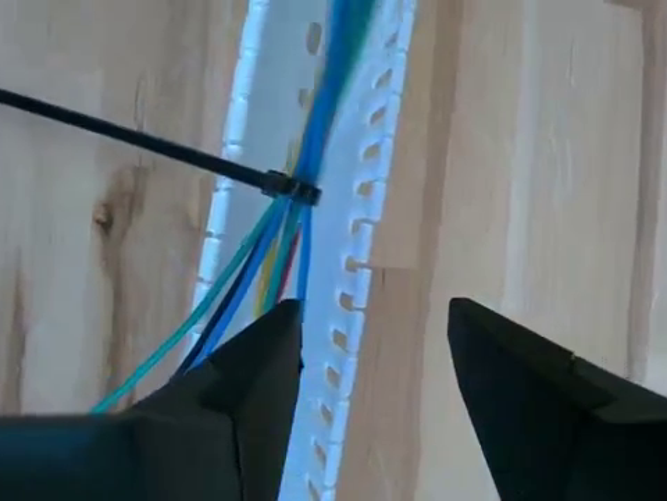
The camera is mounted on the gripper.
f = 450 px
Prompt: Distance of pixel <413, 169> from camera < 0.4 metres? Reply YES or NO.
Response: YES.

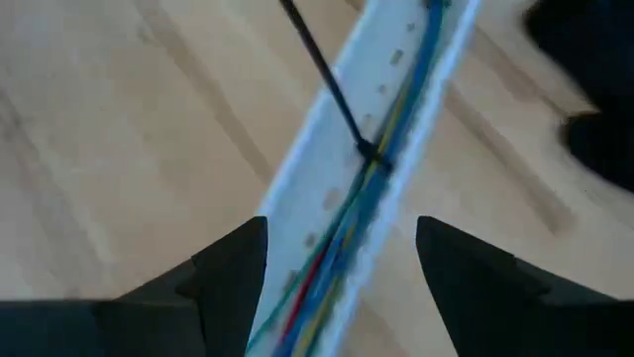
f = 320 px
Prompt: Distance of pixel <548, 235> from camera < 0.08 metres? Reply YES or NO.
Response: NO.

